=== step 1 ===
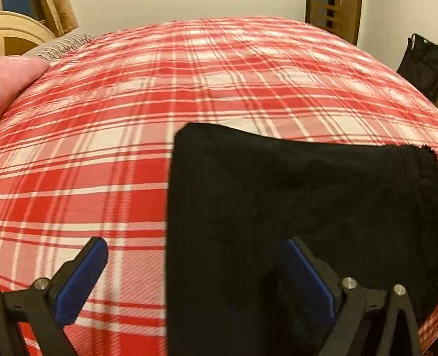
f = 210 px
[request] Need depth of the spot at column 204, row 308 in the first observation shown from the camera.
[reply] 111mm
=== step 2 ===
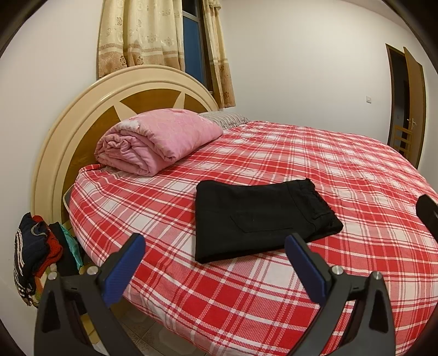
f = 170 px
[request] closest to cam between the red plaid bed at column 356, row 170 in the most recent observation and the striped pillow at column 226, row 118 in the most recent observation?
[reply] the red plaid bed
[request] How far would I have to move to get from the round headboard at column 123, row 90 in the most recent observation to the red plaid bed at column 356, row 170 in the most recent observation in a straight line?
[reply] 1272mm
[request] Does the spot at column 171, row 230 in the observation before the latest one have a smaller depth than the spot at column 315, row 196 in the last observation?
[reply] yes
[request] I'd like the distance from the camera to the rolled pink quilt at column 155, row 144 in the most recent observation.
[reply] 540mm
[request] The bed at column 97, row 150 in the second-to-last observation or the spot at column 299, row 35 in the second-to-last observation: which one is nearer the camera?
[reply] the bed at column 97, row 150 in the second-to-last observation
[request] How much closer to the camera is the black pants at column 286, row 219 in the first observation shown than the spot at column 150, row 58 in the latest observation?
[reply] 746mm
